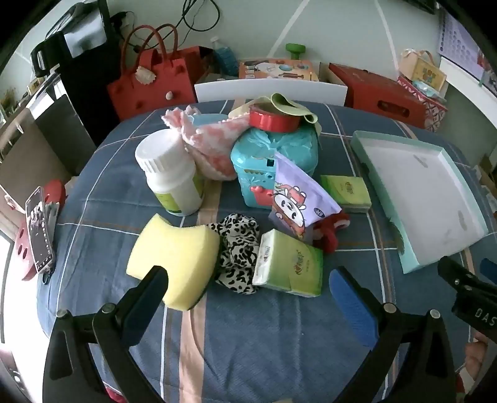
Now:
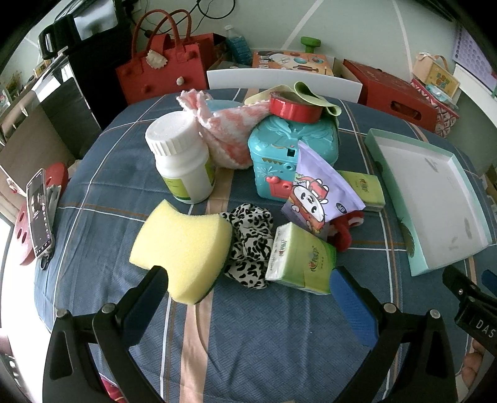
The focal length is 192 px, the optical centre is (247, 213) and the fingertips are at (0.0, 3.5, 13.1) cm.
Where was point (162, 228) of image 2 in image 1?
[155, 241]
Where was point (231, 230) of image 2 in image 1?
[219, 239]
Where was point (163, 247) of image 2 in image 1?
[156, 259]
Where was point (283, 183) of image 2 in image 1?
[267, 192]
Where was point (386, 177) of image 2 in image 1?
[372, 178]
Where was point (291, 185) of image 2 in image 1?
[272, 193]
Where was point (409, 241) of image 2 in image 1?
[399, 239]
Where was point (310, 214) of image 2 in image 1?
[291, 220]
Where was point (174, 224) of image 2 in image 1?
[165, 237]
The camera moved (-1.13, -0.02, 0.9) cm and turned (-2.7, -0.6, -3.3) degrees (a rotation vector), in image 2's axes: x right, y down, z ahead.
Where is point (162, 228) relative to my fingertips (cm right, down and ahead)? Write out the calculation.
Match in image 1: (155, 241)
Lens distortion: small
Without the rotation = (155, 241) rotated by (2.7, 0.6, 3.3) degrees = (157, 226)
Parallax in x = 157 - 162 = -5 px, too small to triangulate
Depth by eye ≈ 16.1 cm
Right of the camera ≈ -7.7 cm
Down from the camera ≈ 1.4 cm
Offset = (right, down, depth) - fingertips = (-7.7, 1.4, 16.1) - (0.0, 3.5, 13.1) = (-7.7, -2.1, 3.0) cm
Would closing now pinch that exact spot? no
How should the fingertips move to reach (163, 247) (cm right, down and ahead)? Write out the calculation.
Match in image 1: (156, 259)
Lens distortion: too large to triangulate
Depth by eye ≈ 15.0 cm
Right of the camera ≈ -7.2 cm
Down from the camera ≈ 2.9 cm
Offset = (right, down, depth) - fingertips = (-7.2, 2.9, 15.0) - (0.0, 3.5, 13.1) = (-7.2, -0.6, 1.9) cm
Would closing now pinch that exact spot? no
